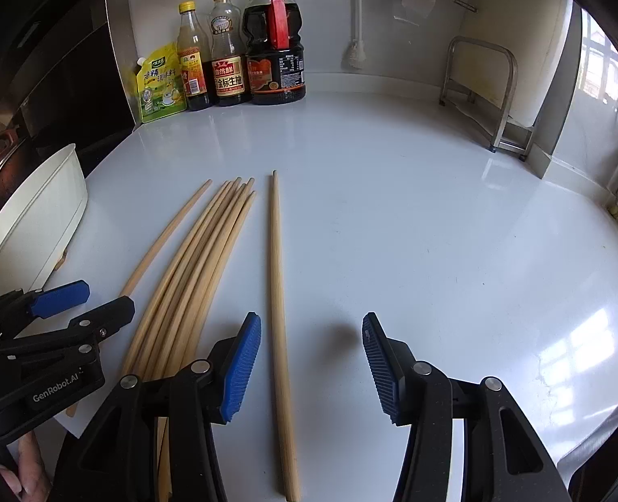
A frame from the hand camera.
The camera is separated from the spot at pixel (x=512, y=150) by 265 mm.
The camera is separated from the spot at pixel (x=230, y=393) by 68 mm.
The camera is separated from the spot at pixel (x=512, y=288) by 136 mm.
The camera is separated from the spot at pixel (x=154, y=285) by 150 mm.
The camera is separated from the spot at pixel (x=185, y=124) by 361 mm.
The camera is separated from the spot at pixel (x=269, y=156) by 249 mm.
